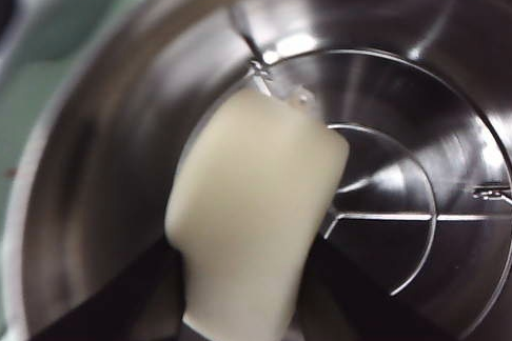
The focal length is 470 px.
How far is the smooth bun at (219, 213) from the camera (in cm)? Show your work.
Physical size ~ 3.0 cm
Edge pixels: (169, 195), (309, 245)
Size in pixels = sqrt((309 - 169)**2 + (245 - 195)**2) = 149 px
Depth = focal length * physical size / size in pixels = 470 * 3.0 / 149 = 9.5 cm
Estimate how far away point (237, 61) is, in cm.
16.7
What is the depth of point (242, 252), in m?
0.10
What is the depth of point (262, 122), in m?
0.10
